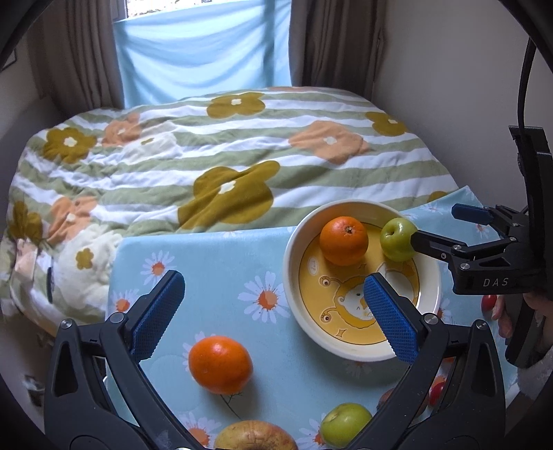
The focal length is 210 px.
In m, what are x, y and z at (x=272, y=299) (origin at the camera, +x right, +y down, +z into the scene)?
(-0.003, 0.099, 0.224)

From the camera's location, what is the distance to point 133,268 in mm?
235

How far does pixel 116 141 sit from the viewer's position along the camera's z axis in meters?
0.75

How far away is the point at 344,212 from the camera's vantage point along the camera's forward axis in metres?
0.27

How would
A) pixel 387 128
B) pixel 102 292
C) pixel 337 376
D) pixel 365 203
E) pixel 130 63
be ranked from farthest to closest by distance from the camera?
pixel 130 63
pixel 387 128
pixel 102 292
pixel 365 203
pixel 337 376

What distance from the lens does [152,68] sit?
95.2cm

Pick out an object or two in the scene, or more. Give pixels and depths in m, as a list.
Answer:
- orange (220, 365): 0.138 m
- bowl (432, 263): 0.212 m
- daisy cloth (221, 273): 0.242 m

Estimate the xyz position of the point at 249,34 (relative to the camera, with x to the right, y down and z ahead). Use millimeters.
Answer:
(-161, -1088, 965)

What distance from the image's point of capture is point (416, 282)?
221 millimetres

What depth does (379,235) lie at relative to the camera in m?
0.27

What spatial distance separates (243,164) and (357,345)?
57.4 centimetres

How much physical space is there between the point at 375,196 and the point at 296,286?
0.47 m

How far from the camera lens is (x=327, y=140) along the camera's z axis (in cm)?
72.0

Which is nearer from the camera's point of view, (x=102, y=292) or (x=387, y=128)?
(x=102, y=292)

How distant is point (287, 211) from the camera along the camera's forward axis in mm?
528

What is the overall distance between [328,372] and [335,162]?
586 millimetres

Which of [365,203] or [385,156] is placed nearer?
[365,203]

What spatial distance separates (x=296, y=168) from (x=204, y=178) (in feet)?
0.89
